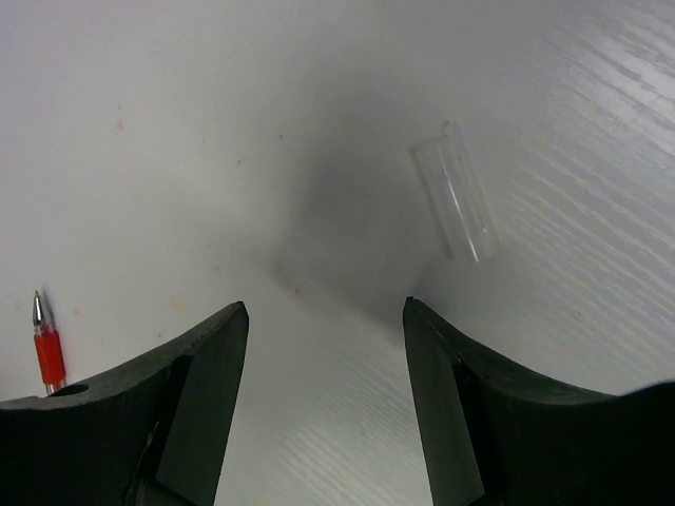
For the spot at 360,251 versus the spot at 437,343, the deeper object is the spot at 360,251.
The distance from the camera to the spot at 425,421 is 0.114 m.
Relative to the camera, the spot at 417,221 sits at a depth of 0.138 m.
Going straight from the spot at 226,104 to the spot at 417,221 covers 0.082 m.
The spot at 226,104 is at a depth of 0.153 m.
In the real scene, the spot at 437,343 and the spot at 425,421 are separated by 0.027 m, point to point.
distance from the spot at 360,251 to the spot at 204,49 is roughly 0.093 m
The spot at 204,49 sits 0.151 m from the camera.
